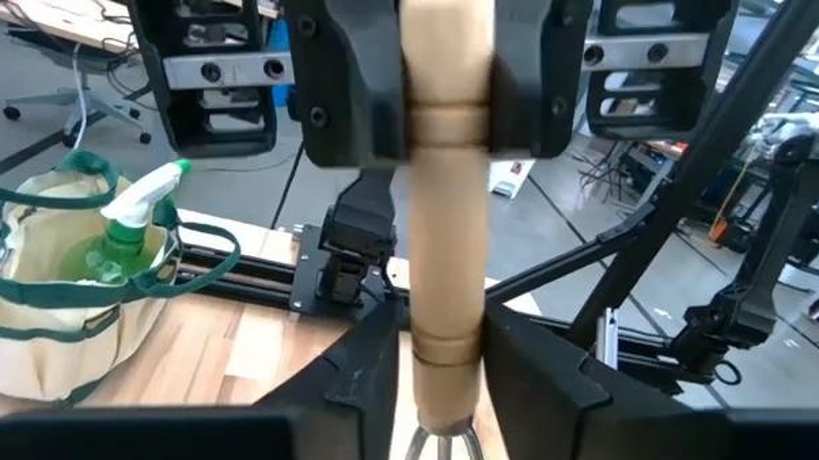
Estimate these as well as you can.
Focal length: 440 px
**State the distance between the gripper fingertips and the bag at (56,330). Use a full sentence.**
The bag sits 0.327 m from the gripper's fingertips.

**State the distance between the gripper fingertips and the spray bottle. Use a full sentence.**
The spray bottle sits 0.408 m from the gripper's fingertips.

